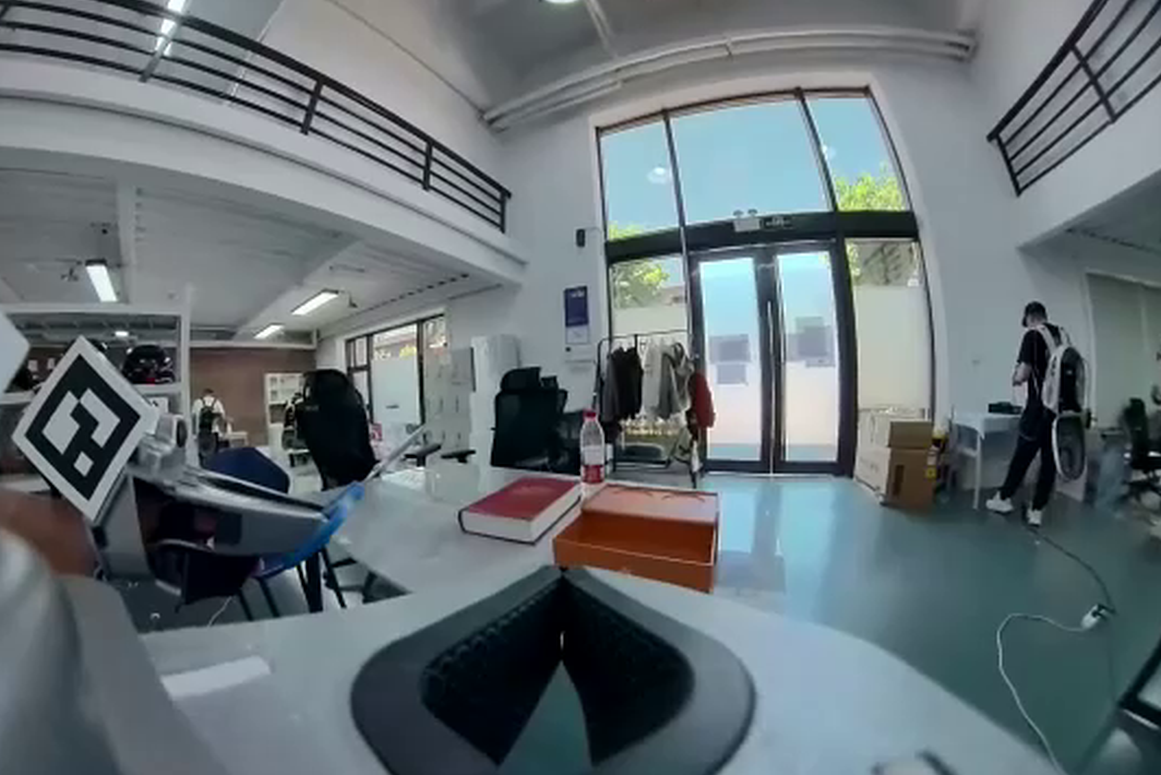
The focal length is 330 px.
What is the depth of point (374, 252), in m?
3.154
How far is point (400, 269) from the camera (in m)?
3.788
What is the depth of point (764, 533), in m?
1.913
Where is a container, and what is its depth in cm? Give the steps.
Pixel: (638, 527)
Edges: (572, 519), (717, 544)
Apparent size = sqrt((717 - 572)^2 + (544 - 519)^2) = 147 px
True size ≈ 25.1 cm
Depth = focal length * true size / apparent size = 330 * 25.1 / 147 = 56.3 cm
